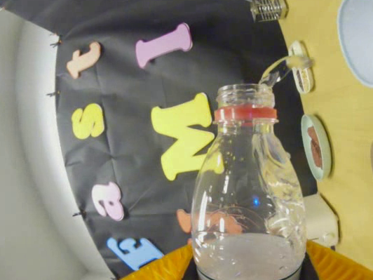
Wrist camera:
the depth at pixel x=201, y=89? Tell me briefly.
929 millimeters.

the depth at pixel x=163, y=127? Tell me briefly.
1023 millimeters.

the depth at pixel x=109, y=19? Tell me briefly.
1099 millimeters.

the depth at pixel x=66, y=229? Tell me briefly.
1584 millimeters.

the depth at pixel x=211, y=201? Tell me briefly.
96 millimeters.

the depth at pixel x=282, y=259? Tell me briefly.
83 millimeters.

